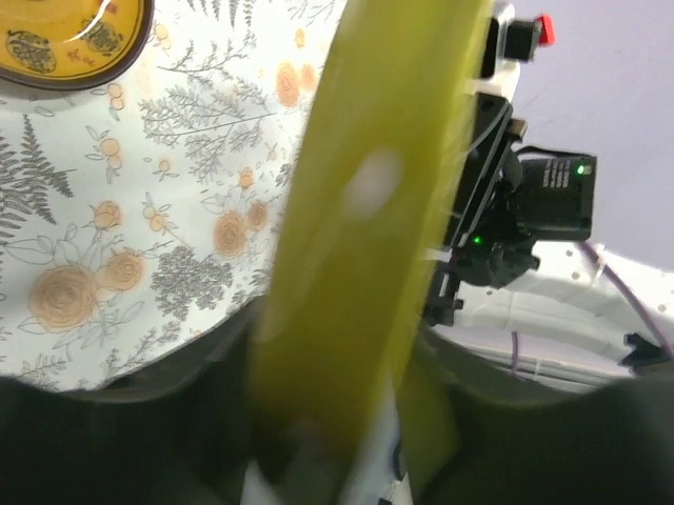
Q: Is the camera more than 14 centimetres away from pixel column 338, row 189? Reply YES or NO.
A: NO.
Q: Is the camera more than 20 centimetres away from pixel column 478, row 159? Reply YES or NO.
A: YES.
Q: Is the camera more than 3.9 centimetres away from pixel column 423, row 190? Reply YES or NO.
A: YES.
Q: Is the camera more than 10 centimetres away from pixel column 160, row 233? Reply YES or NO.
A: YES.
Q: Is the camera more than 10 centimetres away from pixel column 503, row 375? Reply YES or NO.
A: NO.
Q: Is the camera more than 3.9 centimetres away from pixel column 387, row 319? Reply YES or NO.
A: YES.
